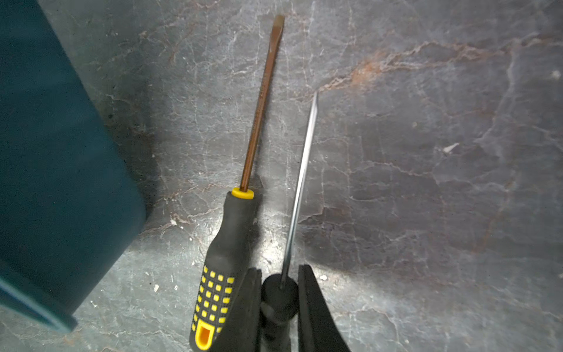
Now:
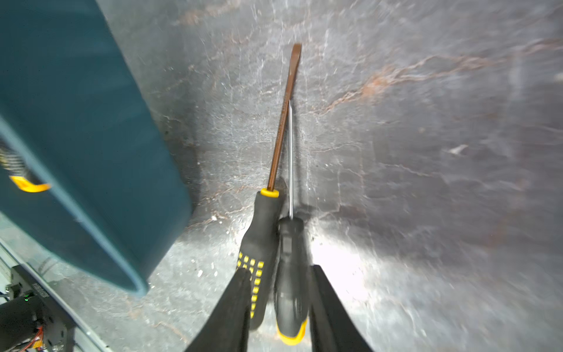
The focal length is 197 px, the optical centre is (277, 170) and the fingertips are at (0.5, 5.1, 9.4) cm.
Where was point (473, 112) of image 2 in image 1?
[468, 107]
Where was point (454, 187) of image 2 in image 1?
[445, 188]
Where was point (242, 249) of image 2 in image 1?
[207, 262]
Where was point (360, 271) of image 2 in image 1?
[343, 279]
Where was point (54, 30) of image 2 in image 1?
out of view
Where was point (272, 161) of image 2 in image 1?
[246, 156]
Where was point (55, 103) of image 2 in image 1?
out of view
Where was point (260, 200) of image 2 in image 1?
[231, 202]
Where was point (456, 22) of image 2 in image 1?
[456, 5]
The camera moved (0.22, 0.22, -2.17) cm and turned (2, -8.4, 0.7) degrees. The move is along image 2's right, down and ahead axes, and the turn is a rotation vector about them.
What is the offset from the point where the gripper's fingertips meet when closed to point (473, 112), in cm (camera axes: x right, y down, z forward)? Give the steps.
In image 1: (468, 107)
Lens distortion: small
Corrected for the turn = (468, 107) rotated by (-2, 8.4, -0.7) degrees = (530, 101)
Disparity in x = 530 - 473 = 57 px
Pixels from centre = 530 - 277 = 253 px
Depth = (focal length * move right - pixels from centre * move ahead) / disparity = (197 * 0.22 - 253 * (-2.17)) / 57 = (43.34 - (-549.01)) / 57 = 592.35 / 57 = 10.4 cm
Right of the camera: about 10.4 cm
Down from the camera: about -2.9 cm
Offset = (right, down, depth) - fingertips = (10.4, -2.9, 10.4) - (0.5, 5.1, 9.4) = (9.9, -8.0, 1.0) cm
Would the fingertips close on that exact spot? no
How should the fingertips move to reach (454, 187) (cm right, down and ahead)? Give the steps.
In image 1: (445, 188)
Lens distortion: small
Corrected for the turn = (445, 188) rotated by (-2, 8.4, -0.7) degrees = (504, 196)
Disparity in x = 504 - 454 = 50 px
Pixels from centre = 504 - 277 = 227 px
Depth = (focal length * move right - pixels from centre * move ahead) / disparity = (197 * 0.22 - 227 * (-2.17)) / 50 = (43.34 - (-492.59)) / 50 = 535.93 / 50 = 10.7 cm
Right of the camera: about 9.7 cm
Down from the camera: about 0.8 cm
Offset = (right, down, depth) - fingertips = (9.7, 0.8, 10.7) - (0.5, 5.1, 9.4) = (9.2, -4.3, 1.3) cm
Would the fingertips close on that exact spot? no
